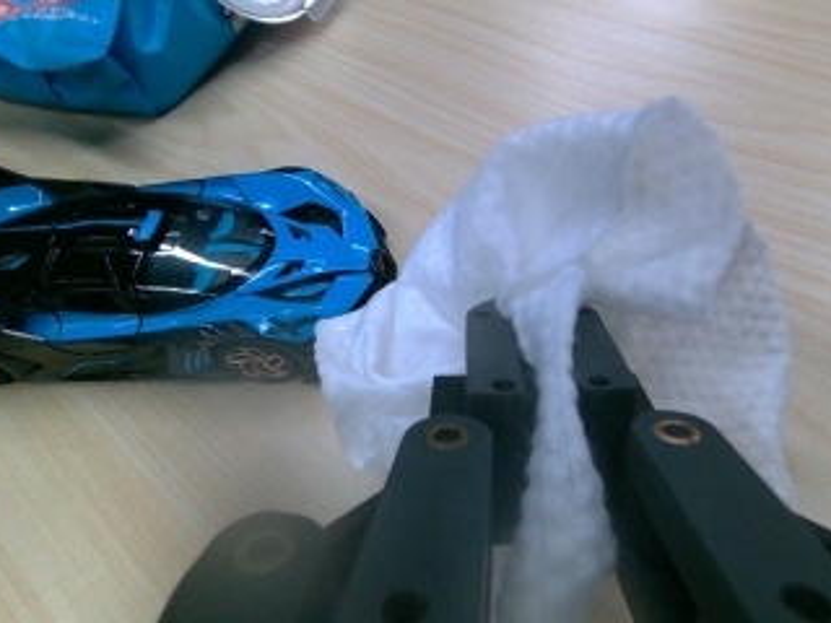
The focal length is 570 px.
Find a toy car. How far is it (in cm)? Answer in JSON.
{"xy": [99, 279], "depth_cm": 15.3}
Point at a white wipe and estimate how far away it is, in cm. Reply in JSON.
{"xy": [593, 219], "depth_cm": 9.4}
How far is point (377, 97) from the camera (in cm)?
24.4
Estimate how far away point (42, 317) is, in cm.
15.3
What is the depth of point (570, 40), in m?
0.255
